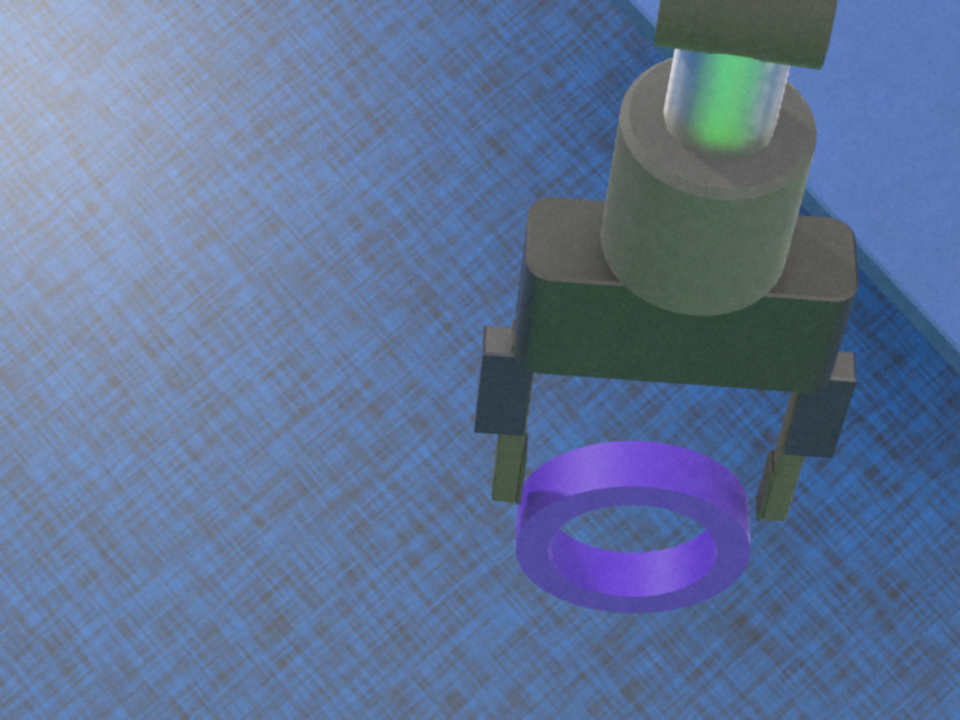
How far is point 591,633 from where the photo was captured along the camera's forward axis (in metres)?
1.914

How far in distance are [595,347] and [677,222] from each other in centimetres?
9.7

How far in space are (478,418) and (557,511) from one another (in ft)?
0.234

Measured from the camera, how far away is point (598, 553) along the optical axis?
114.1cm

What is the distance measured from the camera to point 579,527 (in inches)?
76.16

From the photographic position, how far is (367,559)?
6.330 feet

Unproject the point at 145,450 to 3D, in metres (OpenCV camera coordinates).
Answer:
(-0.267, 0.072, 1.952)

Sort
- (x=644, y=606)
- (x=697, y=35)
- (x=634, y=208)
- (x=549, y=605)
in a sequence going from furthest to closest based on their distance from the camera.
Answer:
(x=549, y=605) → (x=644, y=606) → (x=634, y=208) → (x=697, y=35)

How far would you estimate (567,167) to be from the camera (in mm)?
2008

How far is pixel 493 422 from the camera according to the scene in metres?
1.032

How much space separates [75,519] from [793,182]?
1.161 m

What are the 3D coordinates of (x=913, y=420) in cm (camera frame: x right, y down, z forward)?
(34.7, 4.8, 195.4)

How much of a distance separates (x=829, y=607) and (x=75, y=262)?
26.25 inches

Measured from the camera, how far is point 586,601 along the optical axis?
113.5 centimetres

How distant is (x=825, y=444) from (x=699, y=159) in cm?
20.4

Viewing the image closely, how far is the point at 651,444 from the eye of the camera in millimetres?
1072

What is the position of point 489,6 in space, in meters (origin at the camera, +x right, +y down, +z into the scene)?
(0.008, -0.296, 2.043)

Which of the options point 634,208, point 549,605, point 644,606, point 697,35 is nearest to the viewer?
point 697,35

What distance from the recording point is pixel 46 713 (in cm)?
190.1

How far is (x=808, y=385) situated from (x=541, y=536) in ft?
0.552

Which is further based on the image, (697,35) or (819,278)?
(819,278)

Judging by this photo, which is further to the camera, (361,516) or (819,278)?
(361,516)
